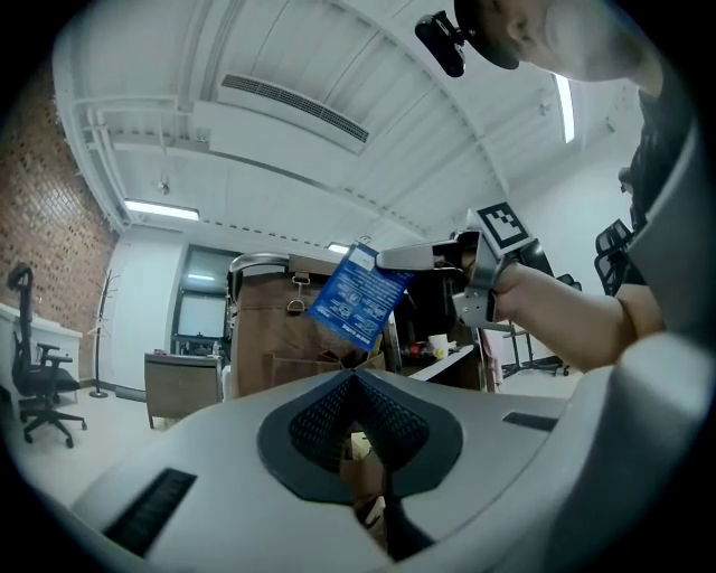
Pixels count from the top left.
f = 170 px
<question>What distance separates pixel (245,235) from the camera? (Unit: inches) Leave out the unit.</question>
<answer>111.3</answer>
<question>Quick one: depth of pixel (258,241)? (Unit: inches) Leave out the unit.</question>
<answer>118.5</answer>
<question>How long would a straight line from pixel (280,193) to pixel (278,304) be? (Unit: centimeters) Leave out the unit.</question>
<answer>255.8</answer>
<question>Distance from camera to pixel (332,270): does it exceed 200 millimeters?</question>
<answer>yes</answer>
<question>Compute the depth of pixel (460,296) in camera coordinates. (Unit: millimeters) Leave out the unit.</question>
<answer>174</answer>
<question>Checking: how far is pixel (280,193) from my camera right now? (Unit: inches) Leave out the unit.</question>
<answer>85.8</answer>
